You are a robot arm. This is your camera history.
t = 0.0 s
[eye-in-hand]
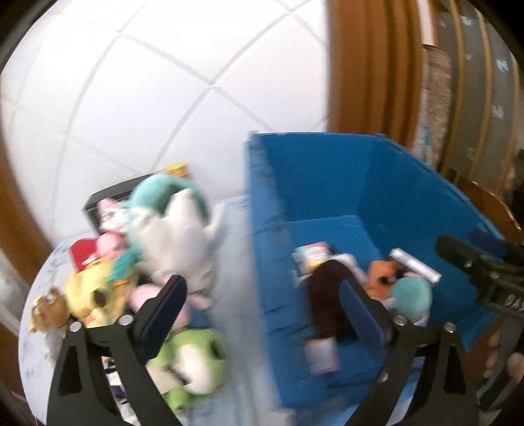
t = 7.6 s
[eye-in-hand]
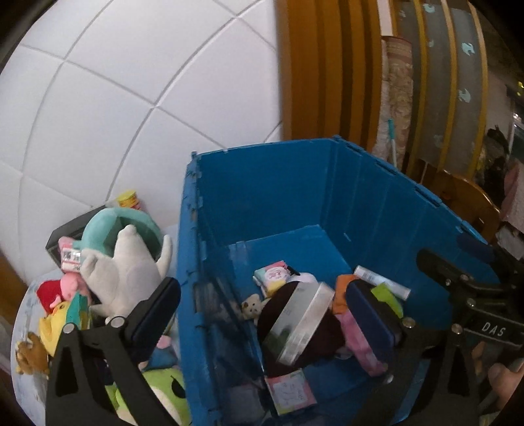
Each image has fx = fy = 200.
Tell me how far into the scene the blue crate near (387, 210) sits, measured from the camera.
36.4 cm
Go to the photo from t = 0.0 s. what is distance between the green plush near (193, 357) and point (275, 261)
22.3 cm
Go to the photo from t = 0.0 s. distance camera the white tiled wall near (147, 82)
45.8 cm
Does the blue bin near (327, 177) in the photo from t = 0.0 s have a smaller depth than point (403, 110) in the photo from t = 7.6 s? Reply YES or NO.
YES
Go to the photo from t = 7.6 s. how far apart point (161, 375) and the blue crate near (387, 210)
52.6 cm
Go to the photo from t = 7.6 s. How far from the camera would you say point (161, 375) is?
22.6 cm
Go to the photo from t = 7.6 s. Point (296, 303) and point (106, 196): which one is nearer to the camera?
point (296, 303)
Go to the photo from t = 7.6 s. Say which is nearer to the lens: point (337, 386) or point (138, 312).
point (138, 312)
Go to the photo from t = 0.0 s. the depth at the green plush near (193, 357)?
24.8 cm
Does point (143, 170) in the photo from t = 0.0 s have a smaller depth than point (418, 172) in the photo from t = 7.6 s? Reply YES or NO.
YES
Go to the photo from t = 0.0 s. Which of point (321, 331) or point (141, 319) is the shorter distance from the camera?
point (141, 319)
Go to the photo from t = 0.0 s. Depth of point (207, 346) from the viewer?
27.4 cm
